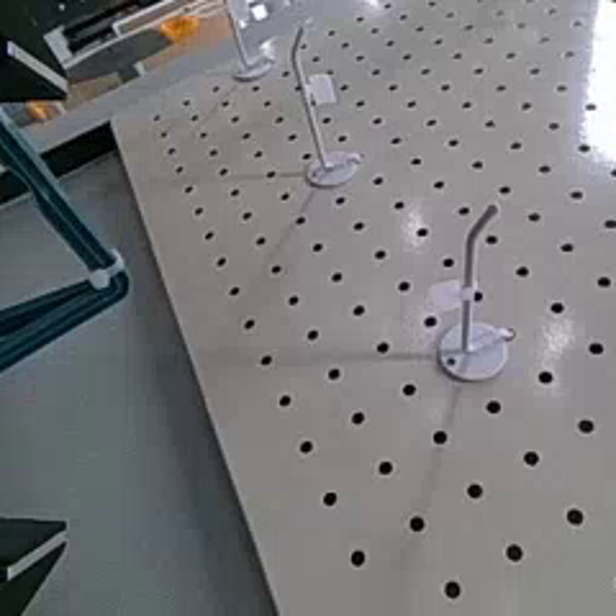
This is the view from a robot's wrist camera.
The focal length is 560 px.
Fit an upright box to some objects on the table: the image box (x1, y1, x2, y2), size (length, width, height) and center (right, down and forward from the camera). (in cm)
metal hook stand: [439, 205, 516, 382]; [3.1, 3.1, 8.9]; [7.1, -0.2, 24.0] cm

